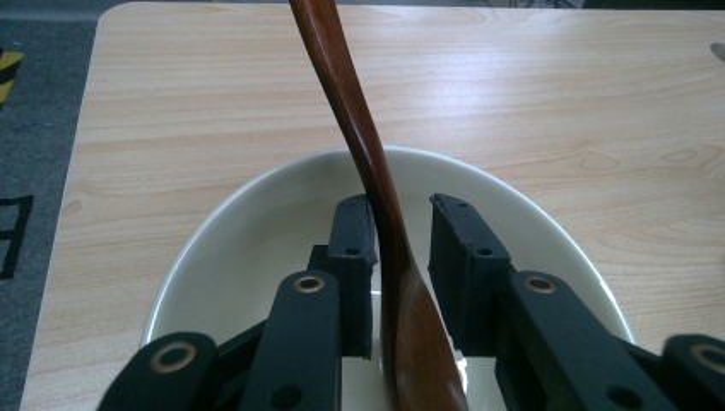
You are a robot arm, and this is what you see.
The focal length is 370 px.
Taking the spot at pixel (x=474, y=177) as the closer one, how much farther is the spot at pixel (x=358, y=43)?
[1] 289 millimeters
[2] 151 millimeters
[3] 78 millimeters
[2] 151 millimeters
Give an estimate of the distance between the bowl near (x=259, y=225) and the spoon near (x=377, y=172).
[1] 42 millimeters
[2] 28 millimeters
[1] 42 millimeters
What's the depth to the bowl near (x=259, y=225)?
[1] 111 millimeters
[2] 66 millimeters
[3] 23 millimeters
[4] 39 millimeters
[1] 111 millimeters
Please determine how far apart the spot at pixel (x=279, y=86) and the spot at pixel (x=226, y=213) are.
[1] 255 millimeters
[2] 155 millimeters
[2] 155 millimeters
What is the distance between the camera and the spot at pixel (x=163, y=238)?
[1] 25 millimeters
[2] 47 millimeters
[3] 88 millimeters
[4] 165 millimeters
[4] 165 millimeters
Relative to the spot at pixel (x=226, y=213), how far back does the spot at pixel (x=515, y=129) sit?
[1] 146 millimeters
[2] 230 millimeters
[1] 146 millimeters
